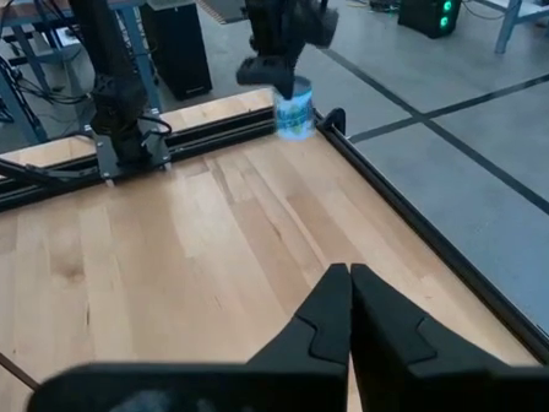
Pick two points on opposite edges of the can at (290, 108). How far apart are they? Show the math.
Actual span ≈ 5.9 cm
Edge pixels: (275, 110), (312, 107)
Apparent span = √((312 - 275)² + (110 - 107)²) = 37 px
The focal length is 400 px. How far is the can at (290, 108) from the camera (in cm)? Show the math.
Distance from the camera = focal length × actual span / apparent span = 400 × 5.9 / 37 = 63.8 cm
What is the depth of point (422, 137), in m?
2.287
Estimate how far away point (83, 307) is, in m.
0.538
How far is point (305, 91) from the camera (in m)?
0.609
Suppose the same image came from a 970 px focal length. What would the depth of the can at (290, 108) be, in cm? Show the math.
Distance from the camera = focal length × actual span / apparent span = 970 × 5.9 / 37 = 154.7 cm
